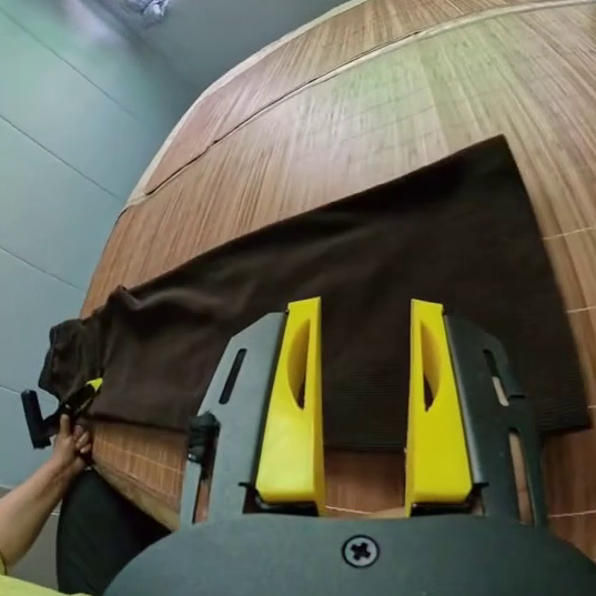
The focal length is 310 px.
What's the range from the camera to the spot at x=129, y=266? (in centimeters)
88.3 centimeters.
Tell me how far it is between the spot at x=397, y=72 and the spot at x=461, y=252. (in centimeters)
44.7 centimeters.
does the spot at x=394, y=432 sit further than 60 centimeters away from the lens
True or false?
False.
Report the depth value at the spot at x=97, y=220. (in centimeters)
172.4 centimeters.
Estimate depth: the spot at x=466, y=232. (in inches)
10.3 inches.
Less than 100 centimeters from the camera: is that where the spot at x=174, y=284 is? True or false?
True.
